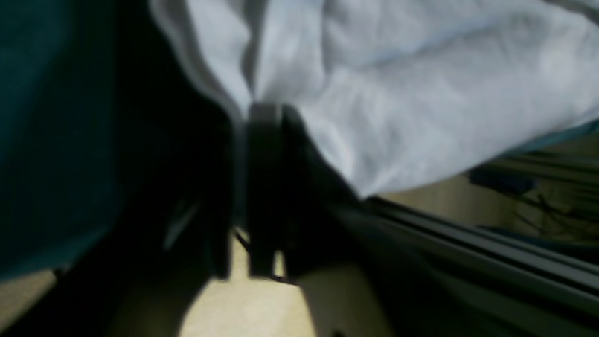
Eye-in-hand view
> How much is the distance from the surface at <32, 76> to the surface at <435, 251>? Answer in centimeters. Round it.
32 centimeters
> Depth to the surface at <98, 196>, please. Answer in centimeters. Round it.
10 centimeters
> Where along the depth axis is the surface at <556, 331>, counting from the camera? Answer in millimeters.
283 millimeters
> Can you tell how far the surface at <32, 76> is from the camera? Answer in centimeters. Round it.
8 centimeters
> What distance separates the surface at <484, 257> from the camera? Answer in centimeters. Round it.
33 centimeters
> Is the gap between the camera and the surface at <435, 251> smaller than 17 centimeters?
no
